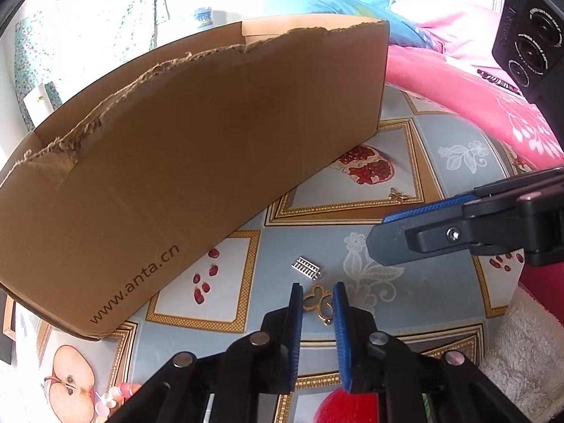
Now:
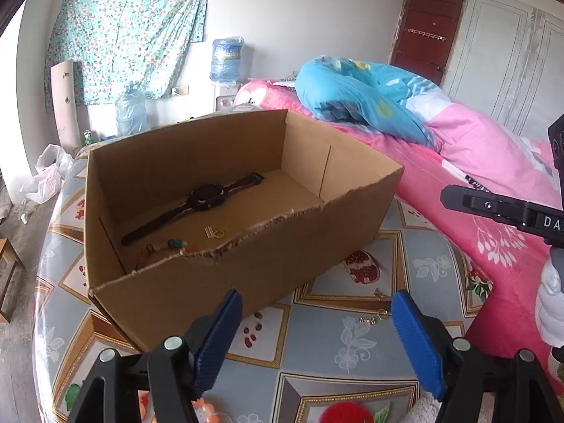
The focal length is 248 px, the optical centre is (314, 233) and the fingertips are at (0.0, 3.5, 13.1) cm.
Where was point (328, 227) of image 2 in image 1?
[283, 94]
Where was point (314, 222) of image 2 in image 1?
[245, 80]
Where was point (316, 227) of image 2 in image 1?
[254, 92]
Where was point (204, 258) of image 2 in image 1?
[53, 156]
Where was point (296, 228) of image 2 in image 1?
[209, 87]
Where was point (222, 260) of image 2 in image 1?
[84, 154]
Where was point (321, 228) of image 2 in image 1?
[268, 94]
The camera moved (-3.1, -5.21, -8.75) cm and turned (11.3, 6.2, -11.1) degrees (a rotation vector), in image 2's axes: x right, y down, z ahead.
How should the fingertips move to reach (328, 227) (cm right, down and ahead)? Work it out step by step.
Same point in image 1: (283, 94)
Lens distortion: too large to triangulate
Estimated depth ≈ 21.8 cm
Right of the camera = (x - centre x) · depth / focal length = (328 - 314) · 21.8 / 248 = 1.2 cm
Down from the camera = (y - centre y) · depth / focal length = (227 - 233) · 21.8 / 248 = -0.5 cm
From the fingertips = (right, down, depth) - fingertips = (1.2, -0.5, 21.8) - (0.0, 3.5, 13.1) = (1.2, -4.0, 8.7) cm
Between the fingers? no
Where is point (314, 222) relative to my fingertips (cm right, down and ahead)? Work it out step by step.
Same point in image 1: (245, 80)
Lens distortion: too large to triangulate
Estimated depth ≈ 19.4 cm
Right of the camera = (x - centre x) · depth / focal length = (314 - 314) · 19.4 / 248 = 0.0 cm
Down from the camera = (y - centre y) · depth / focal length = (222 - 233) · 19.4 / 248 = -0.9 cm
From the fingertips = (right, down, depth) - fingertips = (0.0, -0.9, 19.4) - (0.0, 3.5, 13.1) = (0.0, -4.4, 6.3) cm
Between the fingers? no
